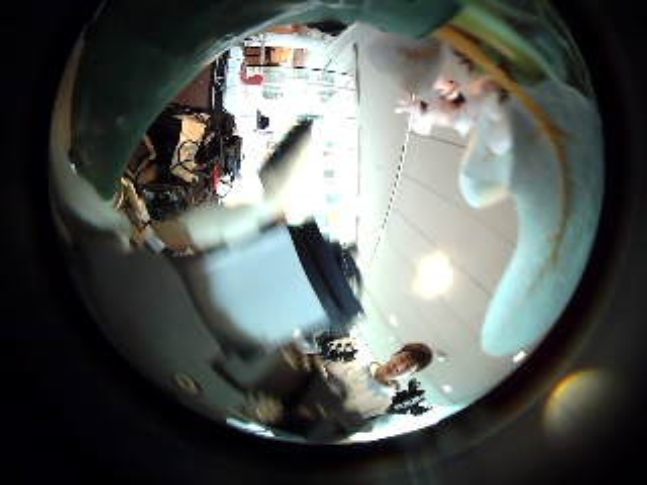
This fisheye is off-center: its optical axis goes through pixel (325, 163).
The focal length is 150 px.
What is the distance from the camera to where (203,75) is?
193.4 cm
